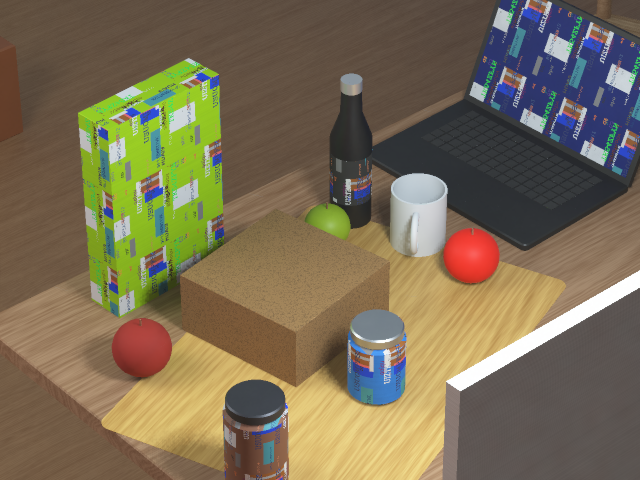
Input: Looking at this photo, what's the depth of the jar located at (376, 357)? I need it in m. Answer in JSON.
Output: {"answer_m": 2.87}
Input: Ranking the laptop located at (533, 124) and the box located at (282, 295) by distance from the camera, which comes out farther? Answer in JSON.
Output: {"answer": "laptop"}
Input: What depth would a depth sensor at the camera report for the point at (469, 228)? I need it in m. Answer in JSON.
Output: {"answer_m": 3.12}
